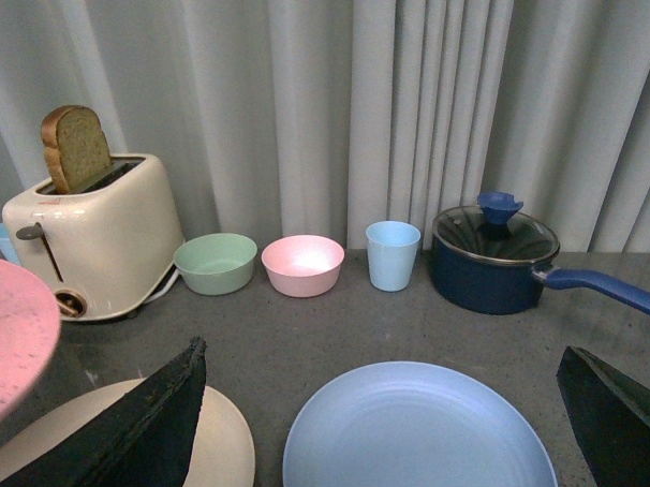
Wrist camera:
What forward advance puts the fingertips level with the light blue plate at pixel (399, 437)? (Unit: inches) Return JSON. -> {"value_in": 7.4}
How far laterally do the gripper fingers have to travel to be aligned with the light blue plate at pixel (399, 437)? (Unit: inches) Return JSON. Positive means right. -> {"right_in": 1.7}
